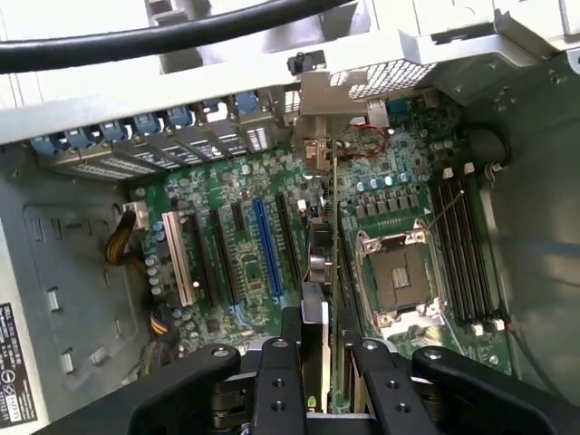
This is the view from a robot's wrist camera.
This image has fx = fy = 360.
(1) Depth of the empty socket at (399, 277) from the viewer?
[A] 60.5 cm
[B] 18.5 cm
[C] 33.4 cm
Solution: C
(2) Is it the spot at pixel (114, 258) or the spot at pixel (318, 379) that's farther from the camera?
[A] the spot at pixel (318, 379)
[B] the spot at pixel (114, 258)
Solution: B
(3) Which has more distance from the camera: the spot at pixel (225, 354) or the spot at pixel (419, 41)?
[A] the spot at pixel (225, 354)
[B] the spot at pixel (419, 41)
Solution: B
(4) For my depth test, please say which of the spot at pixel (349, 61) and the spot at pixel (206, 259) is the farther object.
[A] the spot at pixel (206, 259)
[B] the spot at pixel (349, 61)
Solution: A
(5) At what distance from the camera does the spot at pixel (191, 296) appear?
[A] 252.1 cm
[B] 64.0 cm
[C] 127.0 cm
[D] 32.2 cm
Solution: D
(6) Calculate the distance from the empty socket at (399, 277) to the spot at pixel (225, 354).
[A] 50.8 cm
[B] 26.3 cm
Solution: B
